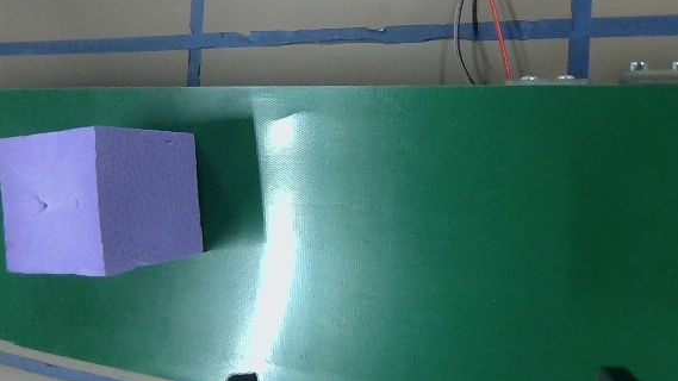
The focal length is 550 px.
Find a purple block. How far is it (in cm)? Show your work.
Location: (101, 200)
Endpoints: (94, 126), (106, 275)
Span in the image = √((106 − 94)² + (275 − 126)²) = 149 px
Physical span ≈ 6.3 cm
Depth = focal length × physical span ÷ span in the image = 550 × 6.3 ÷ 149 = 23.3 cm
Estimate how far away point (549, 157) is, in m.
0.22
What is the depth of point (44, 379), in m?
0.41
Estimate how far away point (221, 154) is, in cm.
27.7
